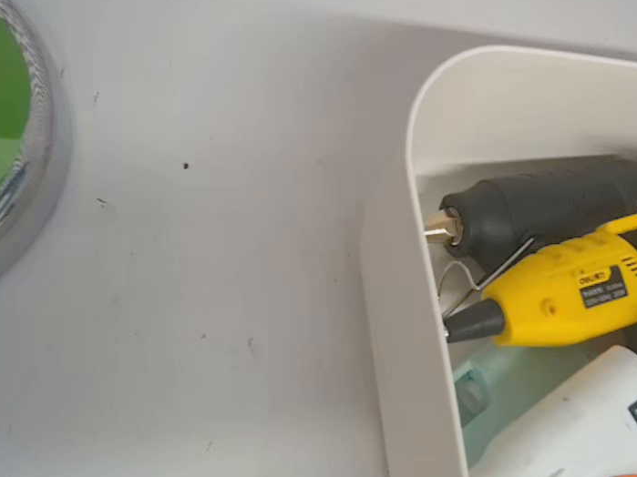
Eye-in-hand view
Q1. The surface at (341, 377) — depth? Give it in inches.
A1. 9.6 in

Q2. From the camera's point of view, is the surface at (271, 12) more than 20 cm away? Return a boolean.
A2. true

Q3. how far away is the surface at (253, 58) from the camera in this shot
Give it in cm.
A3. 28.9 cm

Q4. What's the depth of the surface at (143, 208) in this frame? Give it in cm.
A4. 24.5 cm

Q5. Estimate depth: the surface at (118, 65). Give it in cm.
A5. 26.6 cm

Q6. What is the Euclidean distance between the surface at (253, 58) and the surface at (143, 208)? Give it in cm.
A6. 9.0 cm

